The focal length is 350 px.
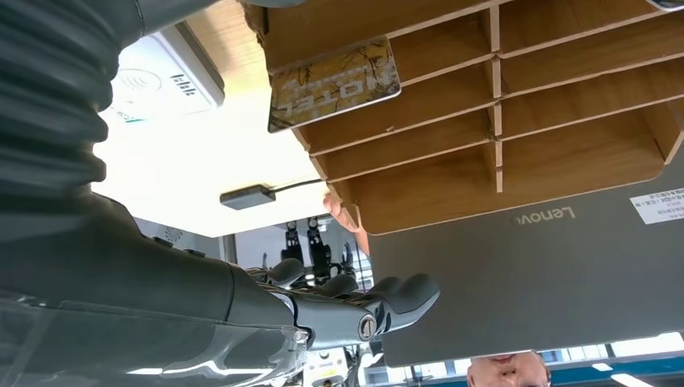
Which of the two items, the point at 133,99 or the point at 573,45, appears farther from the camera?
the point at 133,99

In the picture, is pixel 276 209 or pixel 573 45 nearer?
pixel 573 45

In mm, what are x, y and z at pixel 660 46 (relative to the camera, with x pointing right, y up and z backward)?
(152, 72, -164)

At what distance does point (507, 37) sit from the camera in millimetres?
161

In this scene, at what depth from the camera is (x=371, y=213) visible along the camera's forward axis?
265mm

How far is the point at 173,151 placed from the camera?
0.38 m

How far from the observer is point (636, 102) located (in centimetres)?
18.4

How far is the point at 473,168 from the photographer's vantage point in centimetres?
25.3

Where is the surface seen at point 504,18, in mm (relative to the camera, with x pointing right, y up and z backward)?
(78, 86, -164)

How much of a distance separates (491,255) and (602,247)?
9.9 centimetres

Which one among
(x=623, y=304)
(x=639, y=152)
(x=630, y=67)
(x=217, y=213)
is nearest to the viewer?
(x=630, y=67)

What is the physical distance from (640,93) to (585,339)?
212 mm

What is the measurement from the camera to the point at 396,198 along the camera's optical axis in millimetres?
263

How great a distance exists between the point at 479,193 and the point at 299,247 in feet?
7.76

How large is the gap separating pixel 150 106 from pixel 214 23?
81 millimetres

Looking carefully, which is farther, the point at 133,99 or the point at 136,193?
the point at 136,193

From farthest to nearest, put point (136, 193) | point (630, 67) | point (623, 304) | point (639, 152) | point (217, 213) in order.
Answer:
1. point (217, 213)
2. point (136, 193)
3. point (623, 304)
4. point (639, 152)
5. point (630, 67)

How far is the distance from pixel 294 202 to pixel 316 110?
47.6 centimetres

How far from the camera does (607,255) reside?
0.32 meters

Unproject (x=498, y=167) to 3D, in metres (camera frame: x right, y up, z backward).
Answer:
(0.098, 0.019, -0.218)

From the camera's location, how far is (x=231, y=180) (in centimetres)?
47.8

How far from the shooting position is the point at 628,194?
339 mm

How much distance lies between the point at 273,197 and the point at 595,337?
0.43 meters
